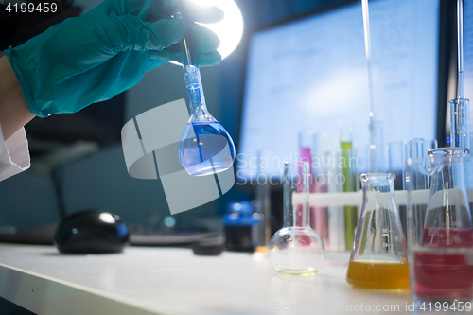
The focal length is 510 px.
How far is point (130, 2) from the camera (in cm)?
64.6
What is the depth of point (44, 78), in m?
0.629
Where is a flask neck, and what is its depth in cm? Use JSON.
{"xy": [192, 77], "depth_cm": 53.2}
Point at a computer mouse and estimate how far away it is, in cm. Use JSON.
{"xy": [92, 233], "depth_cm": 69.8}
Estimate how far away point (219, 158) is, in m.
0.484
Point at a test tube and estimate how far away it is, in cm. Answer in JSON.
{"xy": [348, 186], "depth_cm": 65.3}
